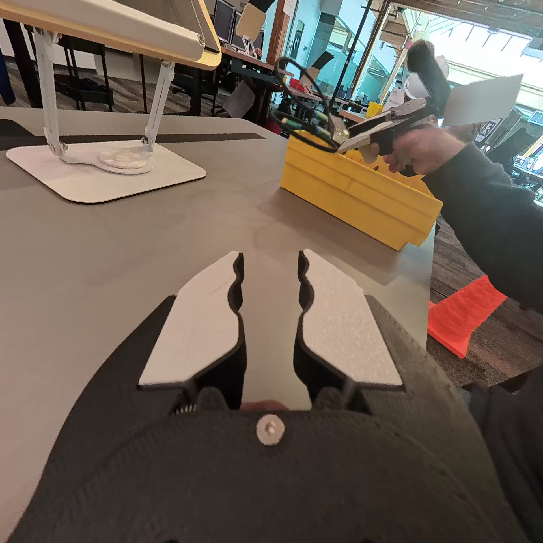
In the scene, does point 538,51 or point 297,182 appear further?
point 538,51

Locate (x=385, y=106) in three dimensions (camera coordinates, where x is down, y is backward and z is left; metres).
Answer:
(-1.234, -1.701, -0.848)

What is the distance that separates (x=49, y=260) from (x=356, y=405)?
270 millimetres

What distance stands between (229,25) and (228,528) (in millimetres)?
3965

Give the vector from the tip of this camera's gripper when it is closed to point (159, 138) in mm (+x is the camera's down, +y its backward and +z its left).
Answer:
(-279, -352, 244)

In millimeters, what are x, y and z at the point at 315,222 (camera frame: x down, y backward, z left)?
(-88, -405, -78)

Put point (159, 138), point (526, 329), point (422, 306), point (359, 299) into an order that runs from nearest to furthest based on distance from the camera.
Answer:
point (359, 299), point (422, 306), point (159, 138), point (526, 329)

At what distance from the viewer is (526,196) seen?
35.5 cm

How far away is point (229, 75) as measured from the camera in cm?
338.1

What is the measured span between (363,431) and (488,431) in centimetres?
25.6

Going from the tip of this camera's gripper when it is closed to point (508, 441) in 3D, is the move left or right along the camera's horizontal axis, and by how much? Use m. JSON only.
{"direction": "right", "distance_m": 0.189}

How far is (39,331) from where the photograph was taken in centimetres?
16.2

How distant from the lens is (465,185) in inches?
15.29

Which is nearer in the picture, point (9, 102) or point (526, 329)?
point (9, 102)

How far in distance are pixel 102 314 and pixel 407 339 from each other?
0.21 meters

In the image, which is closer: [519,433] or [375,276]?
[519,433]

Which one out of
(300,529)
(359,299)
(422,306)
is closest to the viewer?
(300,529)

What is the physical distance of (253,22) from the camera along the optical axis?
2.12 m

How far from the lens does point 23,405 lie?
132 millimetres

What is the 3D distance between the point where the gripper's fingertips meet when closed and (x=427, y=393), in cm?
10.2

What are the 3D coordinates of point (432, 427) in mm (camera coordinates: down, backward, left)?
(36, -53, -37)

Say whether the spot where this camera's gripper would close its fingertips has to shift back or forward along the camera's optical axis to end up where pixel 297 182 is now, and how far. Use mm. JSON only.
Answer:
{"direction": "forward", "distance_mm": 306}

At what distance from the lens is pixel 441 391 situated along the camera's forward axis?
0.196 feet

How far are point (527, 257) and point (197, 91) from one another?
9.079 ft

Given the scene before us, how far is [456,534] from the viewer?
0.120 feet

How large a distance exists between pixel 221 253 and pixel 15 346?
0.595ft

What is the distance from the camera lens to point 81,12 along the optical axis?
8.15 inches
